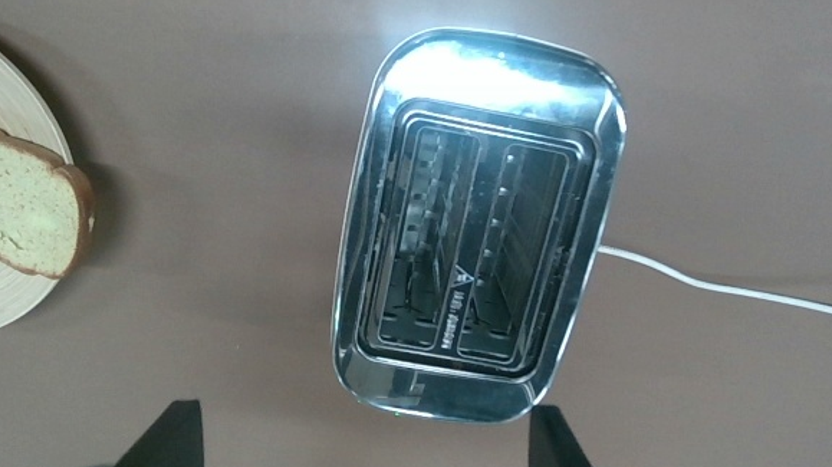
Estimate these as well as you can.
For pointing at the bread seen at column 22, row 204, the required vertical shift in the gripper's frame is up.
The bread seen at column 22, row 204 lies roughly 45 cm from the fingertips.
